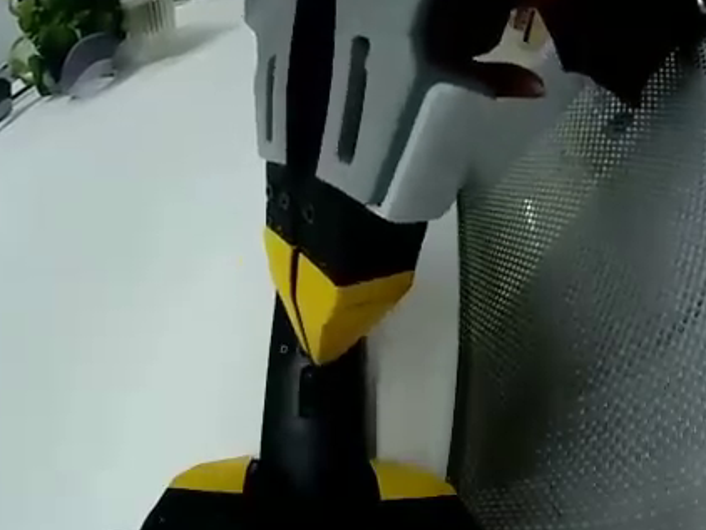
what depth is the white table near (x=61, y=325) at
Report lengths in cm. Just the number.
14.5
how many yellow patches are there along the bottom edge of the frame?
Two patches.
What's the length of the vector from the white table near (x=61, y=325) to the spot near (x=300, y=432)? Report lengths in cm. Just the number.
14.9
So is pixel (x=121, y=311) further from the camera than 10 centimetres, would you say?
Yep.
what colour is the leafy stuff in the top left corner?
It's green.
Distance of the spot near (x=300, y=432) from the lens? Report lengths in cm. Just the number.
11.5
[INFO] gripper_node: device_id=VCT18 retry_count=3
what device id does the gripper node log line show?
The device id is VCT18.
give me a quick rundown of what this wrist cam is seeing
The view looks over a plain white surface, with a gripper with yellow-tipped parts running down the middle. A shiny, perforated mesh-like surface fills the right side, and something leafy sits in the top left corner.
